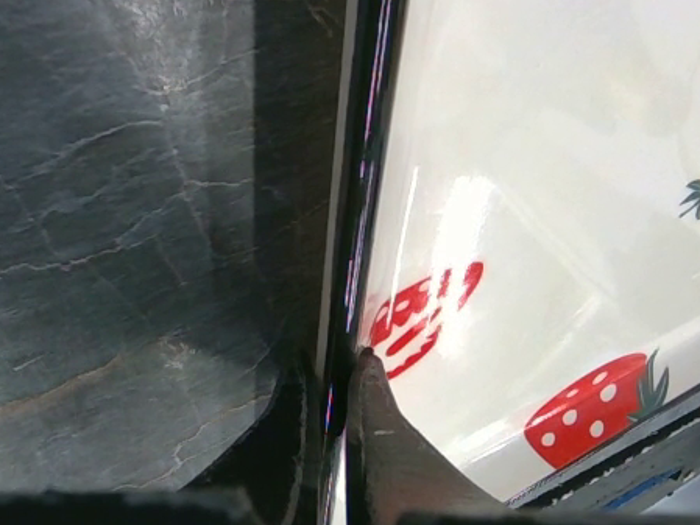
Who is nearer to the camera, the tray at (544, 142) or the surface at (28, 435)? The surface at (28, 435).
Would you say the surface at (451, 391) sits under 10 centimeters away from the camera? No.
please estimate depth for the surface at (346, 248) 12.8 centimeters.
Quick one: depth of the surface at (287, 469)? 8.4 centimeters.
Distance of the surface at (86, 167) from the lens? 9.5 centimeters.
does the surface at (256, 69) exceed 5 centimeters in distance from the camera Yes.
